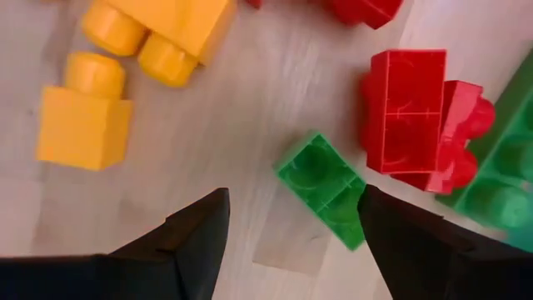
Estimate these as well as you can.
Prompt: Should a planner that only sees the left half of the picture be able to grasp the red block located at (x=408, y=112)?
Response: No.

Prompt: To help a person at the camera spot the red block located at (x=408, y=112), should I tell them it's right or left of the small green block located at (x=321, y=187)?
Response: Right.

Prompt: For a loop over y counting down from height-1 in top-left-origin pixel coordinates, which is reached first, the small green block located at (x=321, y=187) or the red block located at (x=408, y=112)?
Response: The small green block.

